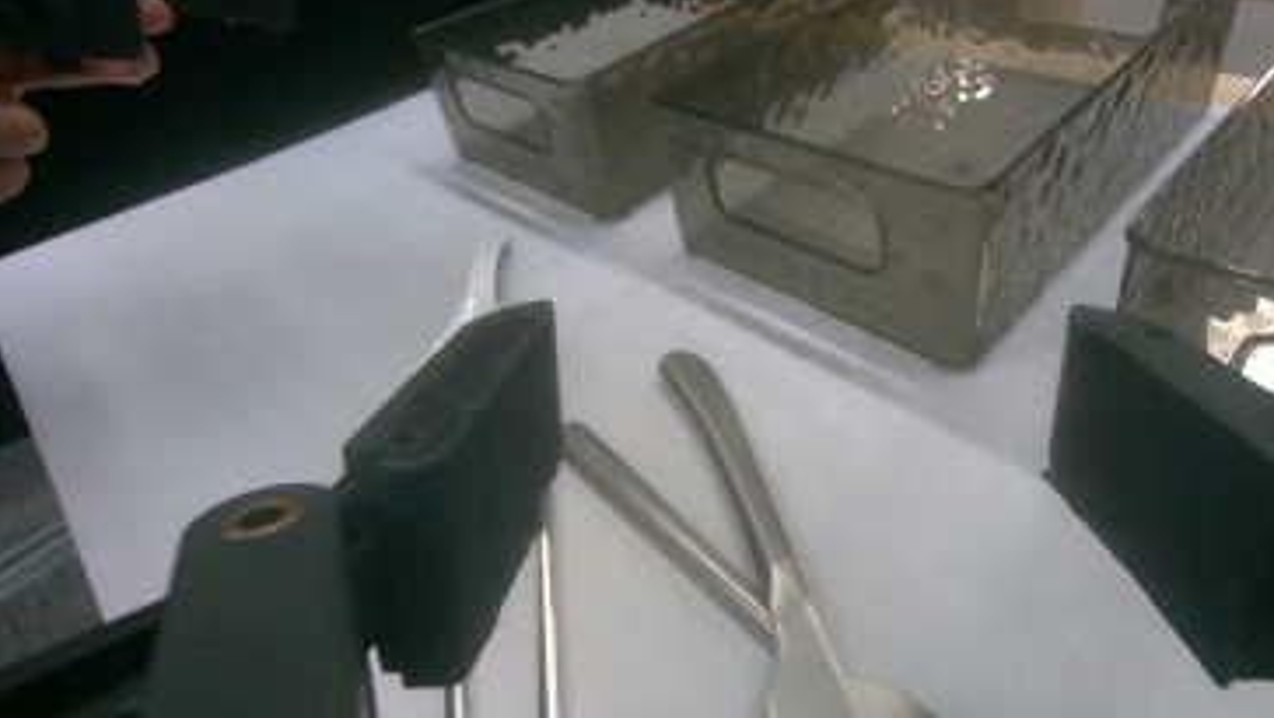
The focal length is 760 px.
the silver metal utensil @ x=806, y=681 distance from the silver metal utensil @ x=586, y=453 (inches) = 4.4
